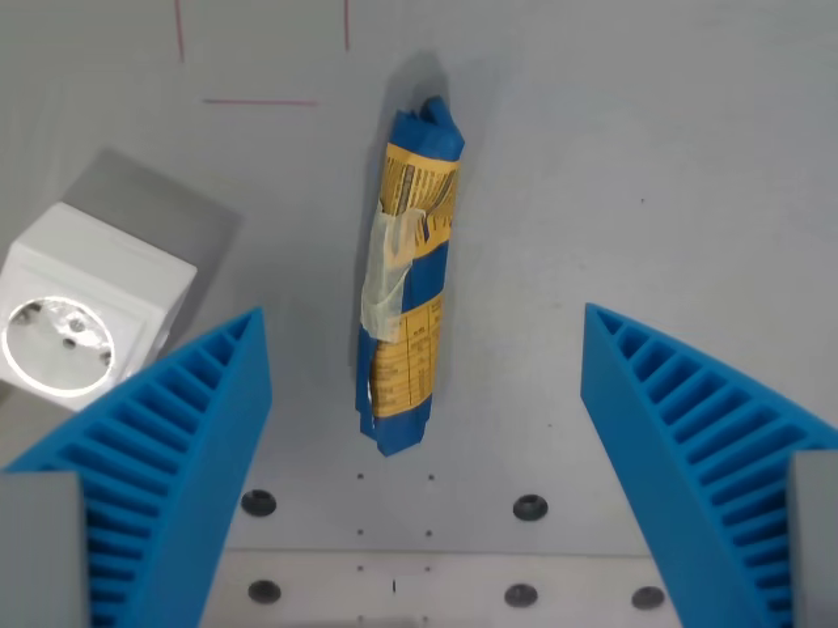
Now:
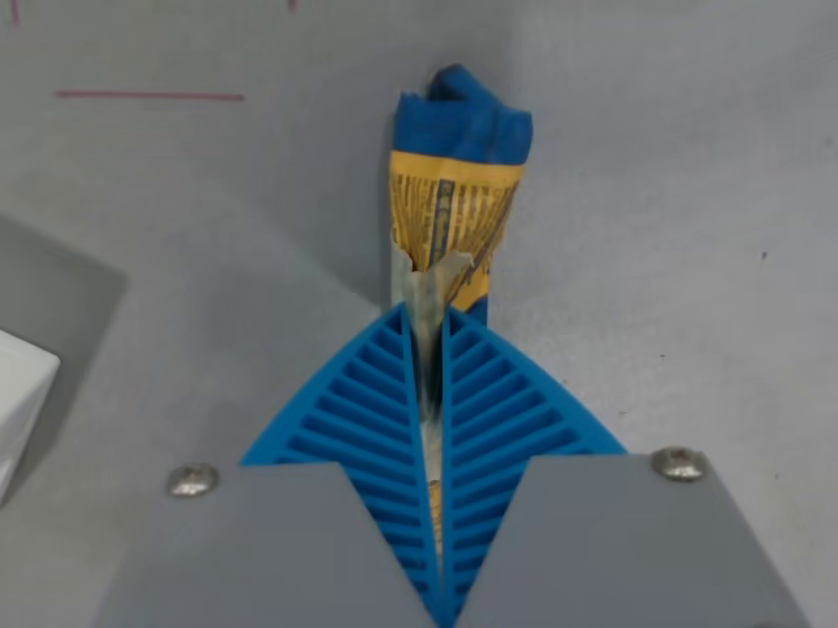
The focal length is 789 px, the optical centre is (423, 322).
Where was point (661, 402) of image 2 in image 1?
[582, 302]
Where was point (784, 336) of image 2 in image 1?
[660, 259]
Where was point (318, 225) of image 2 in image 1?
[363, 185]
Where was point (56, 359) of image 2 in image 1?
[195, 268]
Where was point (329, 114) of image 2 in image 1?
[371, 116]
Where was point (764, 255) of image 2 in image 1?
[644, 206]
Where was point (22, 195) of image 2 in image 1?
[180, 165]
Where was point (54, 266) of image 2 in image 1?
[197, 209]
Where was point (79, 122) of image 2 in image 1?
[217, 120]
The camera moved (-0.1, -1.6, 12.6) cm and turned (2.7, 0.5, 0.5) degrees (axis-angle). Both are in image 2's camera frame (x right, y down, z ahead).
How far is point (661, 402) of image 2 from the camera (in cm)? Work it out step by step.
Same point in image 1: (582, 302)
Lens distortion: small
With the camera's turn undone = (582, 302) rotated by (-2.7, -0.5, -0.5) degrees = (575, 338)
Disparity in x = 575 - 661 = -86 px
Pixels from centre = 575 - 423 = 152 px
Depth = (focal length · move right - pixels from centre · move ahead) / disparity = (789 · (-0.1) - 152 · 12.6) / (-86) = (-78.9 - 1915.2) / (-86) = -1994.1 / (-86) = 23.2 cm
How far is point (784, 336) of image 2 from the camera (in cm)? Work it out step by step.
Same point in image 1: (660, 259)
Lens distortion: small
With the camera's turn undone = (660, 259) rotated by (-2.7, -0.5, -0.5) degrees = (651, 294)
Disparity in x = 651 - 784 = -133 px
Pixels from centre = 651 - 423 = 228 px
Depth = (focal length · move right - pixels from centre · move ahead) / disparity = (789 · (-0.1) - 228 · 12.6) / (-133) = (-78.9 - 2872.8) / (-133) = -2951.7 / (-133) = 22.2 cm
